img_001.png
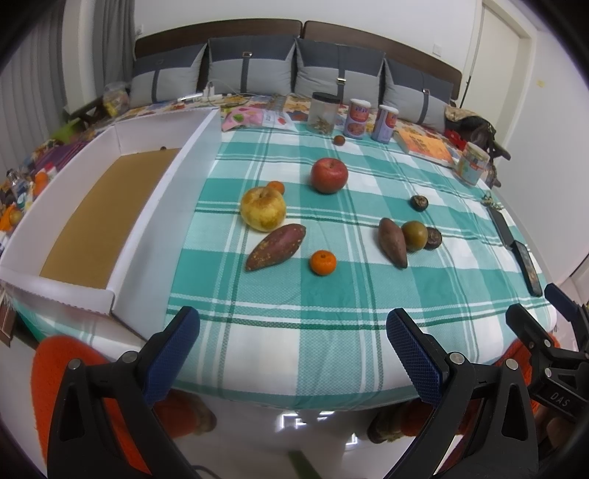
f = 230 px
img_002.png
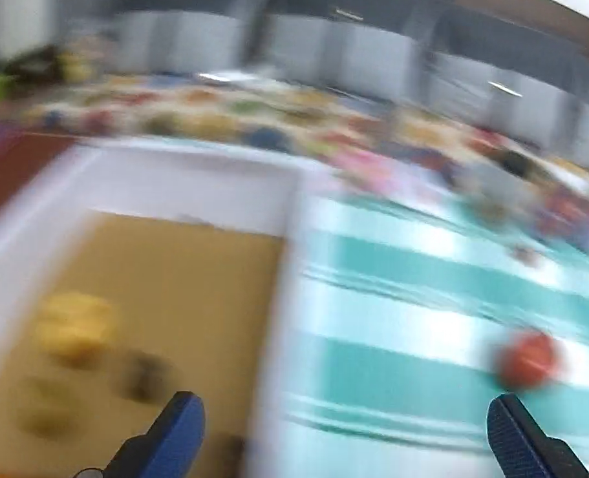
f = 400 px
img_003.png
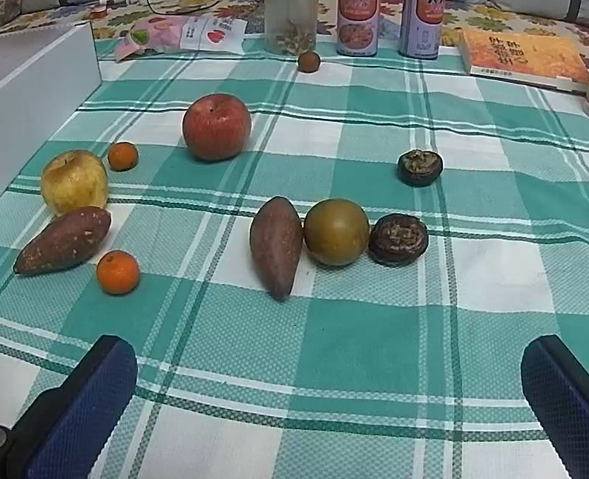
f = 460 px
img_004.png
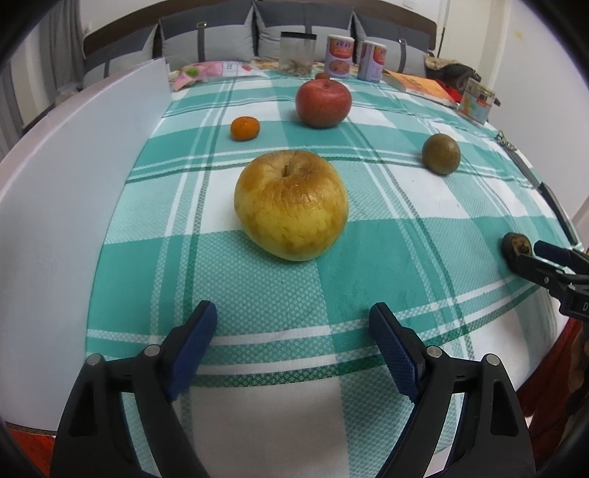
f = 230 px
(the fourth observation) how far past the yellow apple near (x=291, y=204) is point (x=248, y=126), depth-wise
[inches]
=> 4.3 inches
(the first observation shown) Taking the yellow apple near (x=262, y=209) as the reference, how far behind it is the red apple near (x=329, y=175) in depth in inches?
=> 3.0 inches
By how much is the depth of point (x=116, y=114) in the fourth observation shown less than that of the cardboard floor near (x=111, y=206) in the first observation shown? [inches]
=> 7.2 inches
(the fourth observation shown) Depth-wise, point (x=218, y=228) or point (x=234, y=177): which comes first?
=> point (x=218, y=228)
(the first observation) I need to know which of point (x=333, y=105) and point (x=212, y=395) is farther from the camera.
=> point (x=333, y=105)
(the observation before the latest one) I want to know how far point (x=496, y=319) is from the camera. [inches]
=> 11.6 inches
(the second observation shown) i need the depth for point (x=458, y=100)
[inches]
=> 48.7 inches
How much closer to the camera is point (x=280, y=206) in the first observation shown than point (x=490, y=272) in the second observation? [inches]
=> 7.3 inches
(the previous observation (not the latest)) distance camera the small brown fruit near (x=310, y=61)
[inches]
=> 23.5 inches
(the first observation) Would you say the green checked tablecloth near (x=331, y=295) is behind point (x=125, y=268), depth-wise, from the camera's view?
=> yes
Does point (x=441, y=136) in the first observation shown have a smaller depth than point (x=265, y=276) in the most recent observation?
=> no
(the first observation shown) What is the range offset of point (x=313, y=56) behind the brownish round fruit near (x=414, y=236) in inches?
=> 28.5 inches
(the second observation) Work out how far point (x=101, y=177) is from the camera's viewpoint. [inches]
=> 19.0 inches
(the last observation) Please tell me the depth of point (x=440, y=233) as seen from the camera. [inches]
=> 6.3 inches
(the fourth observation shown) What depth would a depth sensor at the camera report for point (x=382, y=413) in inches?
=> 3.4 inches
